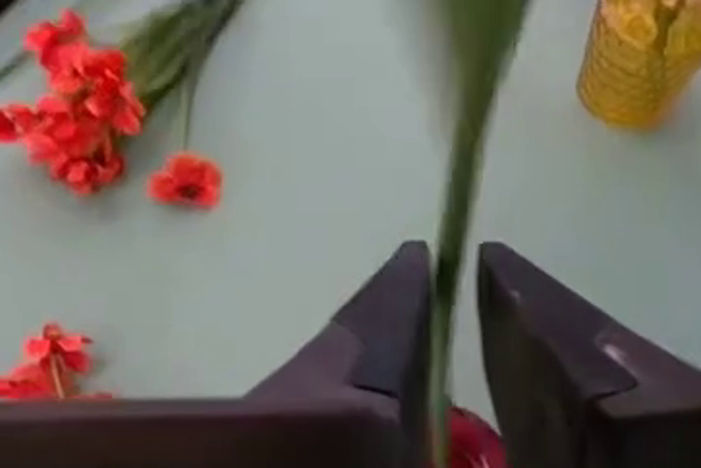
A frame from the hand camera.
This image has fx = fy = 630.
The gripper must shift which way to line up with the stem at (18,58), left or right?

left

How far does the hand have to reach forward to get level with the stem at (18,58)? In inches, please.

12.4

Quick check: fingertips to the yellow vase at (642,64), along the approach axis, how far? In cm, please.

26.3

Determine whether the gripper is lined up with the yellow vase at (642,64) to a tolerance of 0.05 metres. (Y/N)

N.

